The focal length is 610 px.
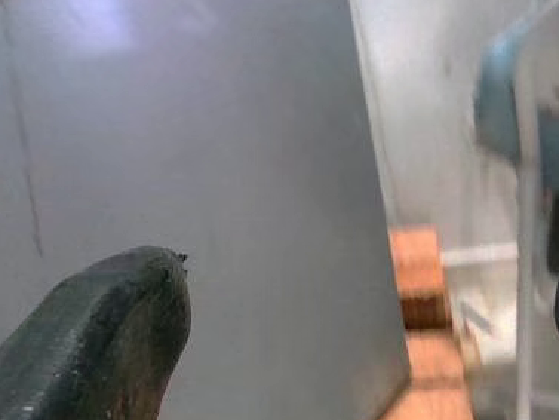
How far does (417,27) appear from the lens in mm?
953

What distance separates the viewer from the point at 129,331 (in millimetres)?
79

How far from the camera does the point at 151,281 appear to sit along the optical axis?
0.09m

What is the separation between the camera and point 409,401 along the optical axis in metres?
0.81

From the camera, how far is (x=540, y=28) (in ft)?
1.74

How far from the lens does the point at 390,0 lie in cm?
93.7

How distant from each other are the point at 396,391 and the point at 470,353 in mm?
234

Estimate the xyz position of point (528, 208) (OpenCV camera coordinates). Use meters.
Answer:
(0.301, -0.002, 0.706)

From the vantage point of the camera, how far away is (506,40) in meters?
0.61

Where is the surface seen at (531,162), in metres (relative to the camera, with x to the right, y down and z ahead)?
(0.287, -0.054, 0.666)

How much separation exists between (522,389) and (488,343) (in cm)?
32.5

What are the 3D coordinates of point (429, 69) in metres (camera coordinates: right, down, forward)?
(0.246, -0.231, 0.984)

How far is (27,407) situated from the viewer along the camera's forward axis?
62 mm

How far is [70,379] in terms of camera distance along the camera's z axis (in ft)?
0.22
